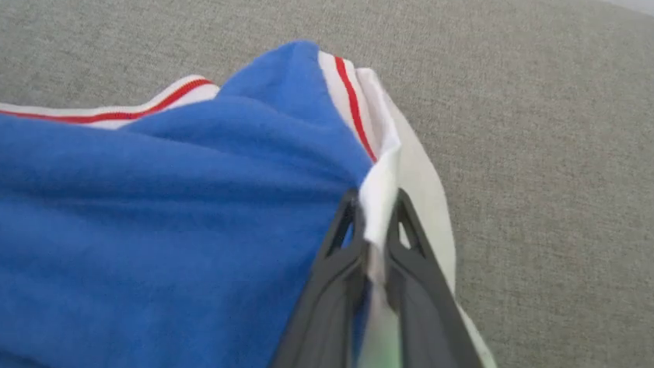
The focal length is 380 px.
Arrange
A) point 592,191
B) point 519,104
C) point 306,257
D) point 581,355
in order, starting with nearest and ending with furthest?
point 306,257 → point 581,355 → point 592,191 → point 519,104

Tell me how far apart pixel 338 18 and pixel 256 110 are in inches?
4.88

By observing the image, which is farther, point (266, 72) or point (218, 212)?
point (266, 72)

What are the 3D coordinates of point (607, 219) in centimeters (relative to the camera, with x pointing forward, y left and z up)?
(18.0, -14.1, -1.9)

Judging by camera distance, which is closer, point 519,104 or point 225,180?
point 225,180

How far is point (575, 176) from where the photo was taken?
190 millimetres

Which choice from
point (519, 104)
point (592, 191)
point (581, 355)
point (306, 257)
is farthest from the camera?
point (519, 104)

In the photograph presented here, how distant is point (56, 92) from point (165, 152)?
94mm

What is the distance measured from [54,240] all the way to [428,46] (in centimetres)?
20.1

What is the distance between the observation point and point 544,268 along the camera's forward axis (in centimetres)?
16.6

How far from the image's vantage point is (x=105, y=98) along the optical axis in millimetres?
187

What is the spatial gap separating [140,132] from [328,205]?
7.3 cm

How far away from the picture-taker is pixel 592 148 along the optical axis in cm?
20.0

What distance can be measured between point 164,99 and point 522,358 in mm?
191

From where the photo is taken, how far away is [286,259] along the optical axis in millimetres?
126

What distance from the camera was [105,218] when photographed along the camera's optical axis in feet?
0.441

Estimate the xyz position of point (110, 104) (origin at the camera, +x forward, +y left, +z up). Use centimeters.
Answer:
(18.5, 9.8, 3.7)

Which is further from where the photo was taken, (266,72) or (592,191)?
(592,191)

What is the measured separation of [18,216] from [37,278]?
21mm

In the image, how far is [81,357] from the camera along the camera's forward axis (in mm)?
117

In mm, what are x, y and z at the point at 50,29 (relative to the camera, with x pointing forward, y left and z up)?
(205, 142, 80)

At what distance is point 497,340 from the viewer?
6.00 inches

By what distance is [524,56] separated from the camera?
0.231m
